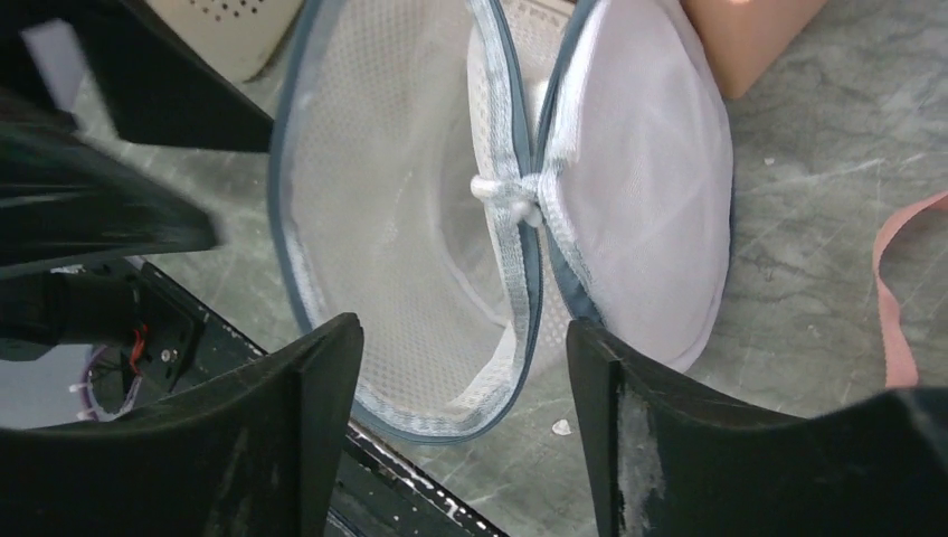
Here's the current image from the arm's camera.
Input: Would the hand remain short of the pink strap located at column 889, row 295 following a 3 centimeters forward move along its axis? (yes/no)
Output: yes
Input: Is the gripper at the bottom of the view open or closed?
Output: The gripper is open.
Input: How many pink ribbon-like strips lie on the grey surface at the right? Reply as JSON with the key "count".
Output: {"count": 1}
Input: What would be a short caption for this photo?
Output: White mesh item near a black gripper
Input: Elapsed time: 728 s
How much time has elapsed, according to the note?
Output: 728 s
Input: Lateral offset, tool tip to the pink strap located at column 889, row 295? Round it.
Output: right: 18 centimeters
